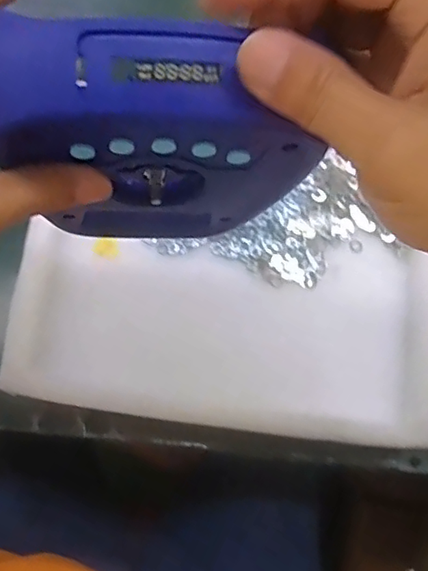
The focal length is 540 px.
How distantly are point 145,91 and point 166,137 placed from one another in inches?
1.13

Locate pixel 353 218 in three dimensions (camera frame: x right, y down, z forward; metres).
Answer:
(0.126, -0.061, 0.504)

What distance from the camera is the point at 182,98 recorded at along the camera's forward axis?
21.1 cm

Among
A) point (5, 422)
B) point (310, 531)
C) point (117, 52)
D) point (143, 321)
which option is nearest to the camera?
point (117, 52)

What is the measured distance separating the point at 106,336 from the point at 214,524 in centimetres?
26.5

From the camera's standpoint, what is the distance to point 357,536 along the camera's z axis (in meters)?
0.960

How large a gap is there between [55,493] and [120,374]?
0.215 metres

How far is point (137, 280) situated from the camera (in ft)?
1.580

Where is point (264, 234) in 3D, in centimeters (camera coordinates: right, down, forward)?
(4.4, -4.5, 48.8)

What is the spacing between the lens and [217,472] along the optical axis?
60.5 centimetres

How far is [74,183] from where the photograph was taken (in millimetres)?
248

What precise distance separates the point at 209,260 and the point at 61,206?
0.247m

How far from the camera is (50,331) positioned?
0.455 m

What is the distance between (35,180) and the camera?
0.802 feet

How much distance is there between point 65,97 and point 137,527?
1.698ft

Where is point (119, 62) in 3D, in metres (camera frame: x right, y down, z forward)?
(-0.036, -0.084, 0.207)

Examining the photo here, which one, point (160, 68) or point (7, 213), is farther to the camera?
point (7, 213)

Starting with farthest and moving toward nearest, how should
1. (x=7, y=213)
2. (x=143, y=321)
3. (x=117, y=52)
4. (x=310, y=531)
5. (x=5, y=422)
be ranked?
1. (x=310, y=531)
2. (x=143, y=321)
3. (x=5, y=422)
4. (x=7, y=213)
5. (x=117, y=52)

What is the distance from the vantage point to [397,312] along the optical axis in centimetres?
47.8

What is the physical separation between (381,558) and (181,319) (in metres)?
0.622

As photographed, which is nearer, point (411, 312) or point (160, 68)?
point (160, 68)

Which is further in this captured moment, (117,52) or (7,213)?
(7,213)

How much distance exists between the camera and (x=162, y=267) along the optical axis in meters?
0.485
